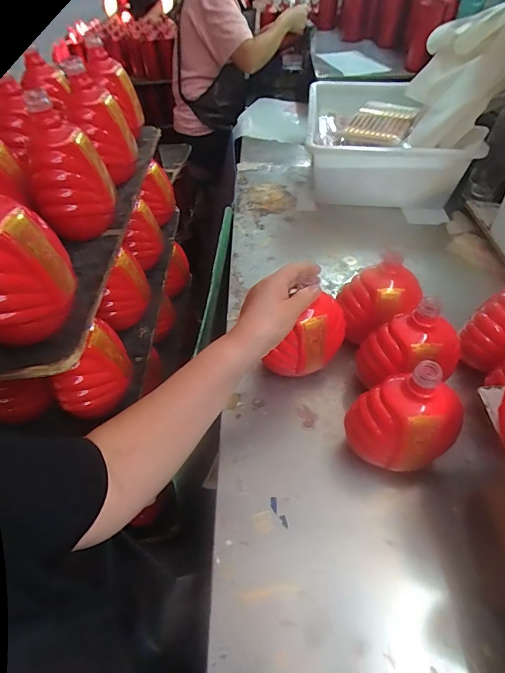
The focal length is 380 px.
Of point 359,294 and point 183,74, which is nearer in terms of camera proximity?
point 359,294

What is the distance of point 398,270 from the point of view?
53.9 cm

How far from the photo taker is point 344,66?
1221 millimetres

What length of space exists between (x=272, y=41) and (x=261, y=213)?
724 mm

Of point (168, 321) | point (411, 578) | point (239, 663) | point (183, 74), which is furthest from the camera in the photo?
point (183, 74)

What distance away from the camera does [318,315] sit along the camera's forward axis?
51.3 centimetres

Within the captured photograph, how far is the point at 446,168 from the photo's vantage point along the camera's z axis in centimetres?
83.7

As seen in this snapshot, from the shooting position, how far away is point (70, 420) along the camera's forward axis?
0.504 metres

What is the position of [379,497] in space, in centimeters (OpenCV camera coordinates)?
(15.7, 19.9, 46.9)

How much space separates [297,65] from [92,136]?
1.222m

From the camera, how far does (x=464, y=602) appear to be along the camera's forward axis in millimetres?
392

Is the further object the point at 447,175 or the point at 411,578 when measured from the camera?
the point at 447,175

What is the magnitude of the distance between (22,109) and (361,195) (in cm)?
72.3

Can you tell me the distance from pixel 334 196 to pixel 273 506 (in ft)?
2.473

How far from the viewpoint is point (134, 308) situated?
60.2 centimetres

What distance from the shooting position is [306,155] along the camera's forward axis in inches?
46.61

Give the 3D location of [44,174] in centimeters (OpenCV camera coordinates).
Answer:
(-22.7, -17.8, 41.5)

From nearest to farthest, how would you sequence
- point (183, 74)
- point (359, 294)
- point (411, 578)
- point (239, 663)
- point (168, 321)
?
point (239, 663)
point (411, 578)
point (359, 294)
point (168, 321)
point (183, 74)

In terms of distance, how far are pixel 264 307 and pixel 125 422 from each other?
0.198 meters

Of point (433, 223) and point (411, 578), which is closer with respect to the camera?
point (411, 578)

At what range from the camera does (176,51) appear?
1.212 meters

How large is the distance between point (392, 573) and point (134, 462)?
0.301m

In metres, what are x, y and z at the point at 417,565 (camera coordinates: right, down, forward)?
(0.181, 0.252, 0.417)
